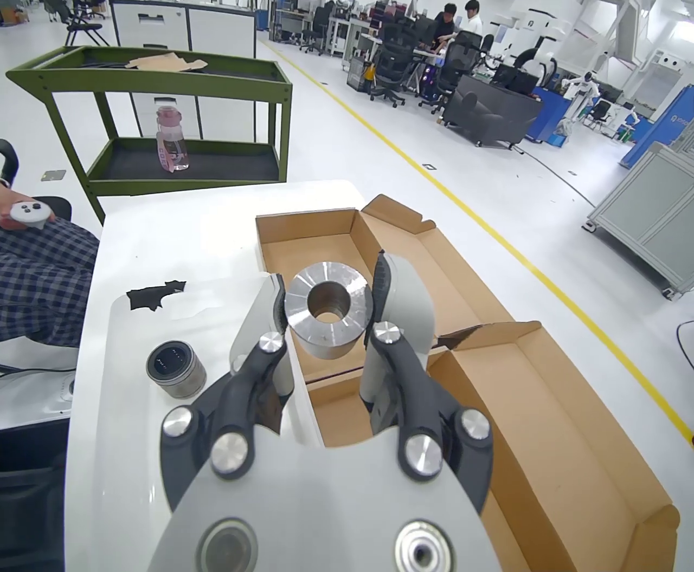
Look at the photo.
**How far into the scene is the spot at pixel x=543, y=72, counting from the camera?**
2670 mm, roughly.

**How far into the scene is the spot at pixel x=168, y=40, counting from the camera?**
1301 mm, roughly.

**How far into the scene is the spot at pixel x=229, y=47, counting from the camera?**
1418 mm, roughly.

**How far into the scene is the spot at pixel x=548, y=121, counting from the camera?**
3442 mm, roughly.

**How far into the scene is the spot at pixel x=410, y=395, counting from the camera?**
70 mm, roughly.

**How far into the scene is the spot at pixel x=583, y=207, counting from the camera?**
2445 mm, roughly.

